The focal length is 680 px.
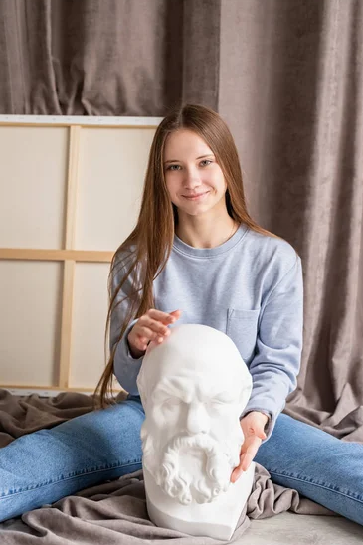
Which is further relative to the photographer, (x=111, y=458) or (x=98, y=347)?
(x=98, y=347)

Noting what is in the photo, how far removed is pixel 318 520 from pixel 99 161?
1.65 metres

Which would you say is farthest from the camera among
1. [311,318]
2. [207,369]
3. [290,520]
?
[311,318]

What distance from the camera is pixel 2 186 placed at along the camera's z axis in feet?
8.87

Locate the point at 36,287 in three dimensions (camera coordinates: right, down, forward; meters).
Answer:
(-0.57, 0.06, 2.65)

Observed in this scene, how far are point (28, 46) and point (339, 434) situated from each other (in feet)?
6.25

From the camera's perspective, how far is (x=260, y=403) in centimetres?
151

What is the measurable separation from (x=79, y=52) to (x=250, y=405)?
174 cm

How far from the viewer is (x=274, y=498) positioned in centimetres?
158

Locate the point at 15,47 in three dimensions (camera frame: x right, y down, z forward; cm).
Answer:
(-67, -90, 270)

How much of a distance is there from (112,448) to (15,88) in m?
1.66

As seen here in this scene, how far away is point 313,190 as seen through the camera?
2.49m

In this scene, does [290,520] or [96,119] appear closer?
[290,520]

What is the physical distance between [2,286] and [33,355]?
298 mm

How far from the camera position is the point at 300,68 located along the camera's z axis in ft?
8.33

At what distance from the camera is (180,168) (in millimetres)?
1710

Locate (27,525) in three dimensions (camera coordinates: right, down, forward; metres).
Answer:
(-0.32, 0.53, 1.42)

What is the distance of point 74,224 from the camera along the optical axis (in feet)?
8.76

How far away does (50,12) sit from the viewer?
2678 mm

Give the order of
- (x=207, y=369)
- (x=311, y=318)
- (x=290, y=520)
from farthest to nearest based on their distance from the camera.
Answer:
(x=311, y=318), (x=290, y=520), (x=207, y=369)

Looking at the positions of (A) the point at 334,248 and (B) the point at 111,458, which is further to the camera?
(A) the point at 334,248

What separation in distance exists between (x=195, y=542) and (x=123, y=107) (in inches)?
72.0

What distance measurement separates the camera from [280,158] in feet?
8.49
